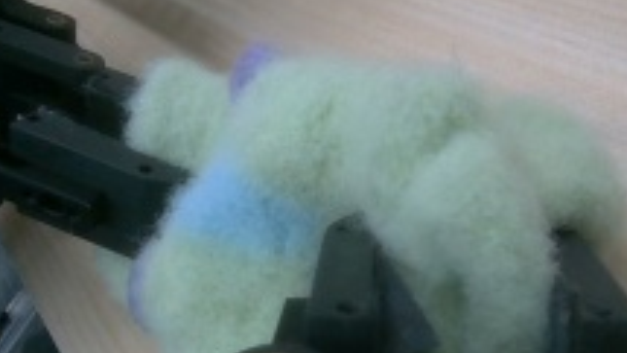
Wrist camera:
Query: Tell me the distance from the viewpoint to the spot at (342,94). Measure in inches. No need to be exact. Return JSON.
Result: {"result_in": 4}
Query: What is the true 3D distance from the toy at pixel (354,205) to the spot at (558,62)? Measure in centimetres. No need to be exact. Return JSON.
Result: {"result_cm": 7}
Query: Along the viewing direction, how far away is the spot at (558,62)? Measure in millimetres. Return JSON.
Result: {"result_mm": 133}
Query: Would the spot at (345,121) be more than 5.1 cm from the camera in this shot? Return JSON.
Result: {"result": true}
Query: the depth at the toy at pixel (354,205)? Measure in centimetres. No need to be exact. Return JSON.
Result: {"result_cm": 9}
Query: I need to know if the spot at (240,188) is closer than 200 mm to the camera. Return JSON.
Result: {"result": true}
